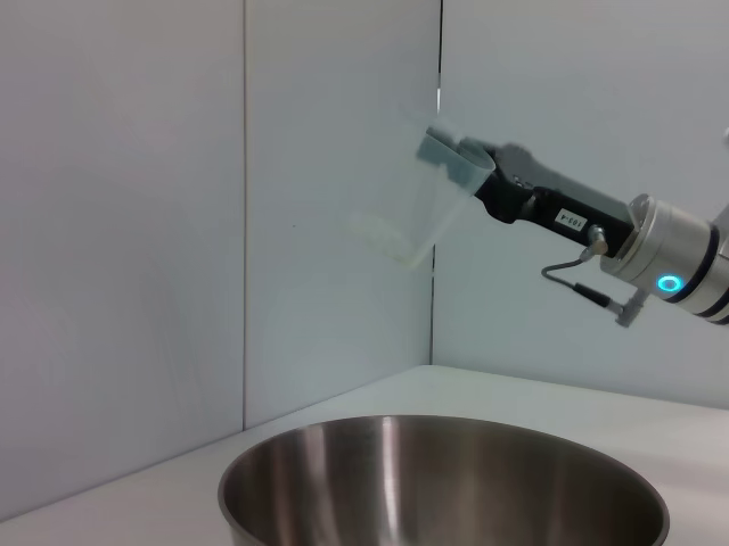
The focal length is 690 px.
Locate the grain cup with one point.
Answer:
(418,193)

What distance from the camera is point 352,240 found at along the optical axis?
838 mm

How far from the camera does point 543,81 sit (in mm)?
909

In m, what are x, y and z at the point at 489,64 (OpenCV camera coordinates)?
(0.180, -0.289, 0.951)

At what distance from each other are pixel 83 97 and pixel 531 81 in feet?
1.965

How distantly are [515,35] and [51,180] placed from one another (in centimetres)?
65.2

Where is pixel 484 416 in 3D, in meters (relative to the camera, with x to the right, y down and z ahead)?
(0.140, 0.155, 0.763)

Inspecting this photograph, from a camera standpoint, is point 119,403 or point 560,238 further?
point 560,238

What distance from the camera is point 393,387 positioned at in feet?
2.880

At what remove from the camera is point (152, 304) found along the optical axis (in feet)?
1.943

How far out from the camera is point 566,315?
2.988 feet

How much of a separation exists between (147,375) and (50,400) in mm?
88

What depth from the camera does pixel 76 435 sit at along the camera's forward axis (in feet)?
1.777

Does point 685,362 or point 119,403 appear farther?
point 685,362

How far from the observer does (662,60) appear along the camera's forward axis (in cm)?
82.5

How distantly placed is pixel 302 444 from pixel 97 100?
12.19 inches

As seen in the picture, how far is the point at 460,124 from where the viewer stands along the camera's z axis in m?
0.982

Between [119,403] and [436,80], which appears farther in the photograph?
[436,80]
